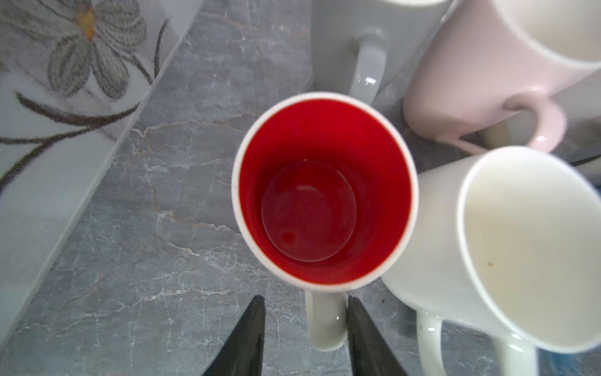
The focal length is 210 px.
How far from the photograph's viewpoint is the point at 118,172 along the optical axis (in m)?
0.161

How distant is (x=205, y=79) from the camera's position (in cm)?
18.9

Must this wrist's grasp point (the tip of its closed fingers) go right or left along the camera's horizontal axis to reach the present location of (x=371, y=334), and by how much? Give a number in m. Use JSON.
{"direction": "right", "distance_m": 0.022}

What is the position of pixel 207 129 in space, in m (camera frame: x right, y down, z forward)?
(-0.082, -0.044, 0.177)

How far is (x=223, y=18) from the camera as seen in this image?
0.208 meters

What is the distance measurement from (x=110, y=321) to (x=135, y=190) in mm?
82

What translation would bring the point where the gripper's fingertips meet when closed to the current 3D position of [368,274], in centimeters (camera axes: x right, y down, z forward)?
(2.4, -1.8, -1.4)

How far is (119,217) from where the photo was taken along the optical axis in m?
0.153

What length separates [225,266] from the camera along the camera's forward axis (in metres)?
0.152

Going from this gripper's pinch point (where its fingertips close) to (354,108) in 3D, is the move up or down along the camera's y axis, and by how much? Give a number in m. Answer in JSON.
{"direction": "up", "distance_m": 0.082}

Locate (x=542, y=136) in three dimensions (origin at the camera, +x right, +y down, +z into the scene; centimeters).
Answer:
(11.6, -2.2, 10.3)

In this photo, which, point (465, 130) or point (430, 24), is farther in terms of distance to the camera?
point (465, 130)

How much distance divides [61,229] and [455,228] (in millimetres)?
240

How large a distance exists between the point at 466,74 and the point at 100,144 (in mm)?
260

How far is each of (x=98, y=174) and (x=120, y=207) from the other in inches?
1.24

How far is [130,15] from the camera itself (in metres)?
0.189

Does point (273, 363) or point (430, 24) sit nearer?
point (430, 24)

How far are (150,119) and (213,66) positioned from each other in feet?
0.231

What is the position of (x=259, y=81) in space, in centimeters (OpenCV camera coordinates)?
(-4.2, -9.0, 19.5)

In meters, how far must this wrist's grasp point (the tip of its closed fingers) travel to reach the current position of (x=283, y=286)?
0.062

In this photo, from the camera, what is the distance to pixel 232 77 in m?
0.193

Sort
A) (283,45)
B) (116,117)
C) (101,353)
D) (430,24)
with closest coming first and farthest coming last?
(430,24) < (101,353) < (116,117) < (283,45)

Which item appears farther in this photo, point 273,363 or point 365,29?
point 273,363

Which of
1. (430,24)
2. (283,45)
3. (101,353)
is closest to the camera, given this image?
(430,24)

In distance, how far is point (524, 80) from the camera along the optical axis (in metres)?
0.105

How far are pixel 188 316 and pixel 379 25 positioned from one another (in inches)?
7.82

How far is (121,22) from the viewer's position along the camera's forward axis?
0.184 metres
